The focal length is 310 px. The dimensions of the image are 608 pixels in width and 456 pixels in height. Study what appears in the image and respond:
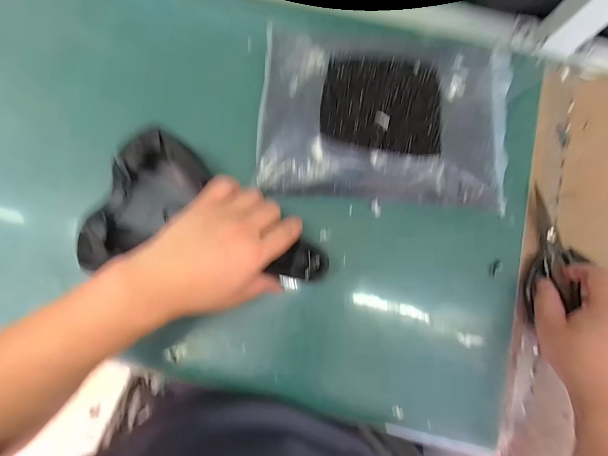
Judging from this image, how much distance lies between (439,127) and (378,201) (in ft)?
0.34

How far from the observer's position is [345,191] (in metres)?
0.36

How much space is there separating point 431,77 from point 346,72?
96 mm

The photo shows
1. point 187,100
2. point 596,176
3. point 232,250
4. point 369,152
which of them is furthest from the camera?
point 187,100

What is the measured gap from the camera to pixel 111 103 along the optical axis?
0.44 meters

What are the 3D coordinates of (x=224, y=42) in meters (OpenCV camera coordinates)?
(-0.120, -0.278, 0.468)

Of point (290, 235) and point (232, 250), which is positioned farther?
point (290, 235)

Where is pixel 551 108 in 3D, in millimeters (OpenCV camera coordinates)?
(316, -153, 398)

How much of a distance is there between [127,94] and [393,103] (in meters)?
0.37

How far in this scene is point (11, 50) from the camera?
38.2 centimetres

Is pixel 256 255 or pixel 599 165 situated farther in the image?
pixel 599 165

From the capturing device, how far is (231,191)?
0.30m

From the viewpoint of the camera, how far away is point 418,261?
1.224 feet

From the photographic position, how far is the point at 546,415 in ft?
1.17

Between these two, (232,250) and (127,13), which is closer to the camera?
(232,250)

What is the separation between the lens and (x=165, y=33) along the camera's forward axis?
44.0 centimetres

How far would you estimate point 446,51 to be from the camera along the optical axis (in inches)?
14.48

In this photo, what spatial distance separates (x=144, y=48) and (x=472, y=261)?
521 millimetres

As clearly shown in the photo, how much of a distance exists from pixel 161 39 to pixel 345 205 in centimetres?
35.5

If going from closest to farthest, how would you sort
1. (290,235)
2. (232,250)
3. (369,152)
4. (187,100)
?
(232,250)
(290,235)
(369,152)
(187,100)

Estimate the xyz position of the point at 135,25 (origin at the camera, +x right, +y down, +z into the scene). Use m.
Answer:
(-0.228, -0.273, 0.421)

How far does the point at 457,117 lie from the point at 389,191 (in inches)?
4.45

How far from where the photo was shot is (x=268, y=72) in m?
0.39
